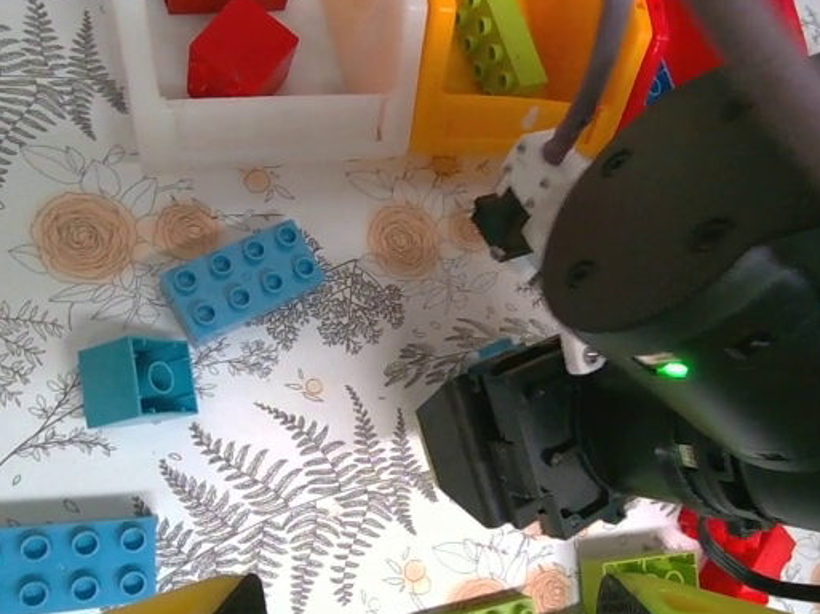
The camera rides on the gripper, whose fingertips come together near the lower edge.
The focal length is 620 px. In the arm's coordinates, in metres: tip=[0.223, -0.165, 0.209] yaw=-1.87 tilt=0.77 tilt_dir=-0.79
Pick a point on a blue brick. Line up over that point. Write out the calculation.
Blue brick: pixel (53, 566)
Spot straight below the gripper: (246, 543)
Gap right in the picture ~ -0.071 m
Gap up in the picture ~ -0.005 m
Picture right, in the arm's axes = (cos(yaw), sin(yaw)) = (cos(-1.87), sin(-1.87)) = (-0.295, -0.956)
Picture up, in the arm's axes = (-sin(yaw), cos(yaw)) = (0.956, -0.295)
Move = gap right * picture right + gap up * picture up = -0.071 * (-0.295, -0.956) + (-0.005) * (0.956, -0.295) = (0.016, 0.069) m
New position = tip + move = (0.223, -0.165) + (0.016, 0.069) = (0.239, -0.096) m
Length of the move = sqrt(0.016**2 + 0.069**2) = 0.071 m
Already lined up (within 0.02 m)? 0.071 >= 0.02, so no
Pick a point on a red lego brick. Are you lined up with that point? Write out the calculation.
Red lego brick: pixel (242, 58)
Spot straight below the gripper: (246, 543)
Gap right in the picture ~ -0.016 m
Gap up in the picture ~ 0.205 m
Picture right, in the arm's axes = (cos(yaw), sin(yaw)) = (cos(-1.87), sin(-1.87)) = (-0.295, -0.956)
Picture up, in the arm's axes = (-sin(yaw), cos(yaw)) = (0.956, -0.295)
Move = gap right * picture right + gap up * picture up = -0.016 * (-0.295, -0.956) + 0.205 * (0.956, -0.295) = (0.201, -0.045) m
New position = tip + move = (0.223, -0.165) + (0.201, -0.045) = (0.424, -0.210) m
Length of the move = sqrt(0.201**2 + (-0.045)**2) = 0.206 m
Lined up (within 0.02 m)? 0.206 >= 0.02, so no
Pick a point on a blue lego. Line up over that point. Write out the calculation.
Blue lego: pixel (138, 378)
Spot straight below the gripper: (246, 543)
Gap right in the picture ~ -0.047 m
Gap up in the picture ~ 0.065 m
Picture right, in the arm's axes = (cos(yaw), sin(yaw)) = (cos(-1.87), sin(-1.87)) = (-0.295, -0.956)
Picture up, in the arm's axes = (-sin(yaw), cos(yaw)) = (0.956, -0.295)
Move = gap right * picture right + gap up * picture up = -0.047 * (-0.295, -0.956) + 0.065 * (0.956, -0.295) = (0.076, 0.026) m
New position = tip + move = (0.223, -0.165) + (0.076, 0.026) = (0.299, -0.139) m
Length of the move = sqrt(0.076**2 + 0.026**2) = 0.080 m
Already lined up (within 0.02 m)? 0.080 >= 0.02, so no
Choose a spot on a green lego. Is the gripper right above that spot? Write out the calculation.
Green lego: pixel (497, 42)
Spot straight below the gripper: (246, 543)
Gap right in the picture ~ 0.116 m
Gap up in the picture ~ 0.256 m
Picture right, in the arm's axes = (cos(yaw), sin(yaw)) = (cos(-1.87), sin(-1.87)) = (-0.295, -0.956)
Picture up, in the arm's axes = (-sin(yaw), cos(yaw)) = (0.956, -0.295)
Move = gap right * picture right + gap up * picture up = 0.116 * (-0.295, -0.956) + 0.256 * (0.956, -0.295) = (0.211, -0.186) m
New position = tip + move = (0.223, -0.165) + (0.211, -0.186) = (0.434, -0.351) m
Length of the move = sqrt(0.211**2 + (-0.186)**2) = 0.281 m
Lined up (within 0.02 m)? 0.281 >= 0.02, so no
